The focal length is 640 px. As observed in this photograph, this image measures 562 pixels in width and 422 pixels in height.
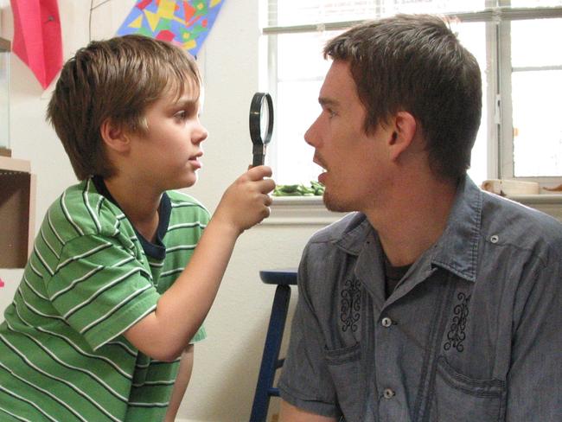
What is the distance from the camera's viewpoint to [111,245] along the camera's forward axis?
1025mm

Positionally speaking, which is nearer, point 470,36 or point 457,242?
point 457,242

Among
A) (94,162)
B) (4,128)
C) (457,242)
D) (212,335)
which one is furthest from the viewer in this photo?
(212,335)

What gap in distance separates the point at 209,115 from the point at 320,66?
1.58 feet

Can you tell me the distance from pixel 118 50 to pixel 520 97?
62.9 inches

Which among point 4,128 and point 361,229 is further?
point 4,128

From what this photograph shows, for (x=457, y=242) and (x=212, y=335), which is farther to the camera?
(x=212, y=335)

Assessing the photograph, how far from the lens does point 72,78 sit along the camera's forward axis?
1192mm

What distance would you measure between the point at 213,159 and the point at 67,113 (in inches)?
41.2

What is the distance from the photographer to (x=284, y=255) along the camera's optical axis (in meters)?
2.16

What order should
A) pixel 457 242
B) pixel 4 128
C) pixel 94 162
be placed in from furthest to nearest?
pixel 4 128 → pixel 94 162 → pixel 457 242

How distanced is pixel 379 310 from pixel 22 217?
94 centimetres

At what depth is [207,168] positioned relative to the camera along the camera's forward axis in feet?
7.35

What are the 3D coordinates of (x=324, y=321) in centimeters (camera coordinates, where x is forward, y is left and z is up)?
(103, -7, -18)

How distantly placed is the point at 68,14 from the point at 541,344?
6.92 feet

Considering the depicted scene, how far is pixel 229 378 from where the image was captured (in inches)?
86.7

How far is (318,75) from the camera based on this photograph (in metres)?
2.42

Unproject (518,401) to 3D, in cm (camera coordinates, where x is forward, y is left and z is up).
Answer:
(83, -31, -25)

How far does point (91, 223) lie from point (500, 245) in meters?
0.63

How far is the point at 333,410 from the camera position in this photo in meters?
1.05

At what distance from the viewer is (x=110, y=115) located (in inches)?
45.7

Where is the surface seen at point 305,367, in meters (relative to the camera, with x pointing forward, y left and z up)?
(1.06, -0.04, -0.26)

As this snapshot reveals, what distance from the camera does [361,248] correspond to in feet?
3.36
